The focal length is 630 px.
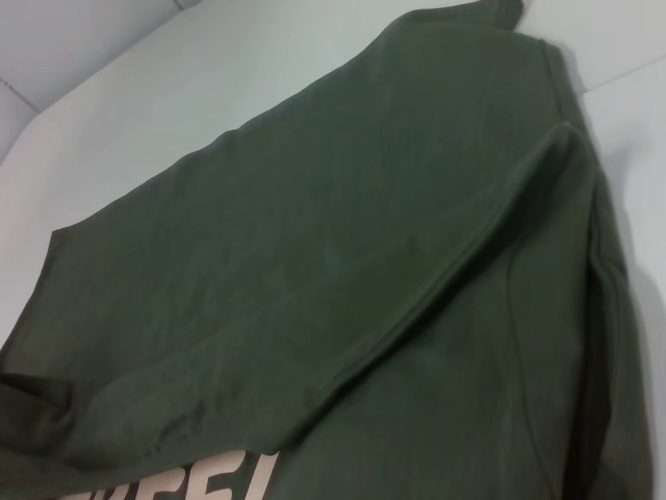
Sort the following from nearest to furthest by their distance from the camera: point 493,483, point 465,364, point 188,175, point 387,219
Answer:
point 493,483 < point 465,364 < point 387,219 < point 188,175

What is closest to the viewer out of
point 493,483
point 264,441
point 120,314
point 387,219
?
point 493,483

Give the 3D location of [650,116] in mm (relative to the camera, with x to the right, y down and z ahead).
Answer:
(142, -63, 291)

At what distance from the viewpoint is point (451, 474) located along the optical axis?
0.757 feet

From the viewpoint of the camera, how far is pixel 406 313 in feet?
0.98

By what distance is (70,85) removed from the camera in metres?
1.08

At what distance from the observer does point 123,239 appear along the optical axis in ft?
1.86

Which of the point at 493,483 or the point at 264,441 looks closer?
the point at 493,483

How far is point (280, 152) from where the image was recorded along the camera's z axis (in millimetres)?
487

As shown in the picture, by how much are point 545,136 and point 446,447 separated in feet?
0.53

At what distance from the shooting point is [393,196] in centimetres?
36.4

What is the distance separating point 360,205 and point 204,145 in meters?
0.26

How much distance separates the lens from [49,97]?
1103mm

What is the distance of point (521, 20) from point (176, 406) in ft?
1.04

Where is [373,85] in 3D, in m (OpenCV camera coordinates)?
(0.025, -0.122, 0.462)

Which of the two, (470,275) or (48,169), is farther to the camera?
(48,169)

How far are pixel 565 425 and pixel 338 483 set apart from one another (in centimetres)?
9.6

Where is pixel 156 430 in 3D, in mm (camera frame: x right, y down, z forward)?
(-104, 101, 362)

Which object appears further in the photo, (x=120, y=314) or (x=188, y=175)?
(x=188, y=175)

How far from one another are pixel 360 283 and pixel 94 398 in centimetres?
21.3

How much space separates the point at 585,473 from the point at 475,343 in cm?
6.8

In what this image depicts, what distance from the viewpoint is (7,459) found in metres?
0.44

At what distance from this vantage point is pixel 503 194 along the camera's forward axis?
0.991 ft
